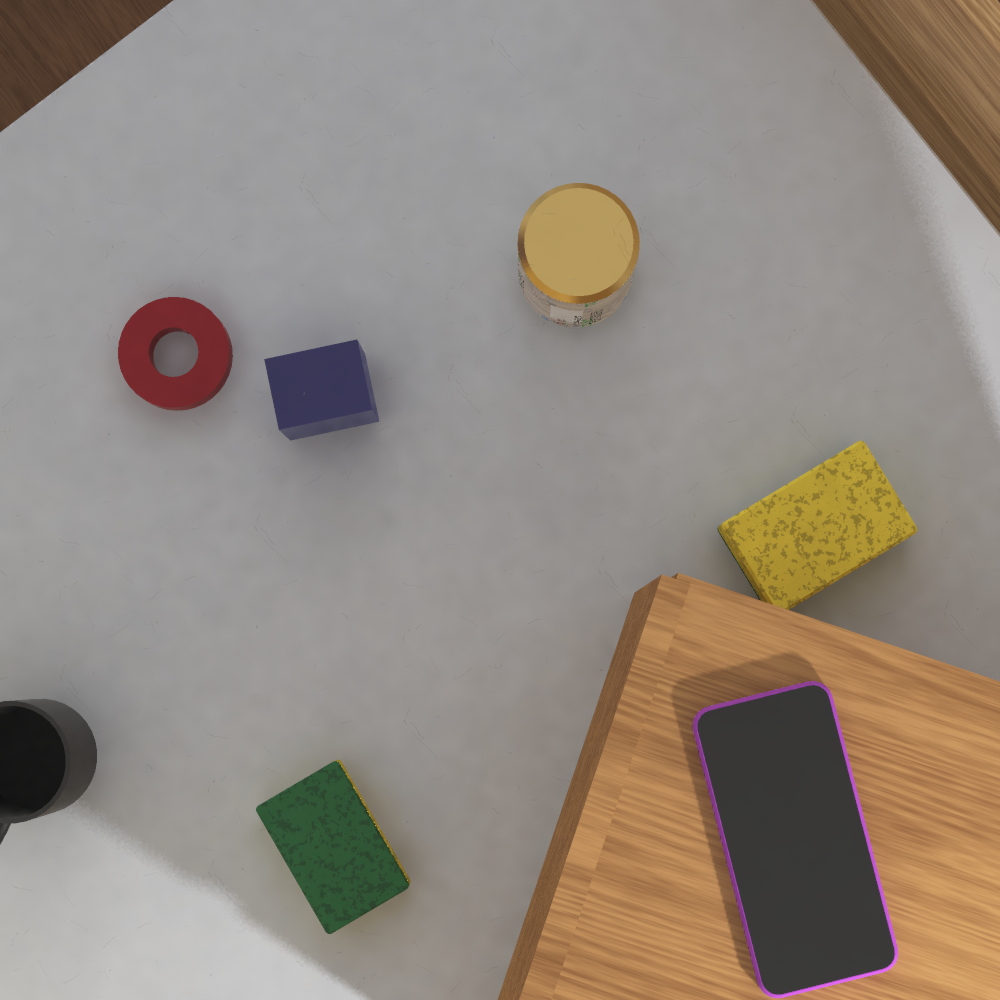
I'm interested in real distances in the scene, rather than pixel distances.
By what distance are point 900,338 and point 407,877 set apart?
47.0 centimetres

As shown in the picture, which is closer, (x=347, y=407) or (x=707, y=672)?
(x=707, y=672)

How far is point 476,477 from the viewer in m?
1.533

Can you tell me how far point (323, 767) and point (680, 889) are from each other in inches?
14.19

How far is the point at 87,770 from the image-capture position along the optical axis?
1.494 m

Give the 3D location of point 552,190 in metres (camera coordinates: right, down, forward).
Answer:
(0.032, -0.188, 1.436)

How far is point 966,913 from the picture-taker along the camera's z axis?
1196 millimetres

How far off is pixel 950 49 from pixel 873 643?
1.534 ft

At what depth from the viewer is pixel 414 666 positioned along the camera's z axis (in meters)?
1.525

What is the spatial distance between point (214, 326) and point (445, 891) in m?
0.391

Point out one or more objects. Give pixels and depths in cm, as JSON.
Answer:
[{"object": "block", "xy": [321, 390], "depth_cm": 146.6}]

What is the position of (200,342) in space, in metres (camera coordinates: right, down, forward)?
(-0.192, -0.101, 1.522)

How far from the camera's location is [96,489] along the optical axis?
1535 millimetres

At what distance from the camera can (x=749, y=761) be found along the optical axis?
1194 millimetres

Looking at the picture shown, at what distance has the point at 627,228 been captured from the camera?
4.696 feet

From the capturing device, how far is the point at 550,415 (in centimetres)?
153.5

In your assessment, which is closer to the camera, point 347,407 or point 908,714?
point 908,714
